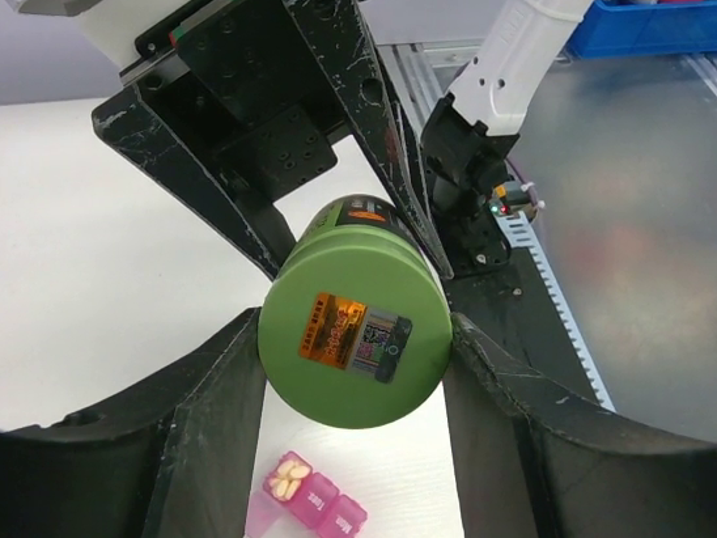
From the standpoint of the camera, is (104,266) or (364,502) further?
(104,266)

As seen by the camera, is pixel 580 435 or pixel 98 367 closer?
pixel 580 435

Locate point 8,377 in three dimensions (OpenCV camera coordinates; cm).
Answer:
(-33.3, 10.3, 47.6)

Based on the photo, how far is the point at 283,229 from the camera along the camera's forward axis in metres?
0.235

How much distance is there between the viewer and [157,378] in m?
0.094

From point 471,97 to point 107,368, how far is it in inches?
16.97

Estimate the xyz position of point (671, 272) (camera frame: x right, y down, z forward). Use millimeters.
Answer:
(364, 4, 595)

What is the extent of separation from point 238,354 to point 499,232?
521 mm

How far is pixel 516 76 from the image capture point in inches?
17.41

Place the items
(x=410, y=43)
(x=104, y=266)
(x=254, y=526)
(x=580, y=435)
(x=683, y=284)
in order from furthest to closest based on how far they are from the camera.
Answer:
(x=410, y=43), (x=683, y=284), (x=104, y=266), (x=254, y=526), (x=580, y=435)

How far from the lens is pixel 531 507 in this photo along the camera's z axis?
6.8cm

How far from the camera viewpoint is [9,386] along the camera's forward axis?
47.2 centimetres

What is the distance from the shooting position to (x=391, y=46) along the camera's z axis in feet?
2.566

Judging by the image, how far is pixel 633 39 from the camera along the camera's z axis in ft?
2.517

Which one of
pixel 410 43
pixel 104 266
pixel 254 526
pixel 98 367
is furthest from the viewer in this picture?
pixel 410 43

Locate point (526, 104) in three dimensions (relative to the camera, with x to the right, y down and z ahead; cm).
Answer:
(15.4, -15.1, 46.7)

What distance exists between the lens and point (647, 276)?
1.934 feet

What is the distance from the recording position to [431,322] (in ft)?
0.414

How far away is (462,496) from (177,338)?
450mm

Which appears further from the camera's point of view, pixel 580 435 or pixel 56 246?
pixel 56 246

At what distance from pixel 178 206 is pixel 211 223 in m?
0.431

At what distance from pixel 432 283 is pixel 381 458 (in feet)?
1.254

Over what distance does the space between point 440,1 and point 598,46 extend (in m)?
0.248
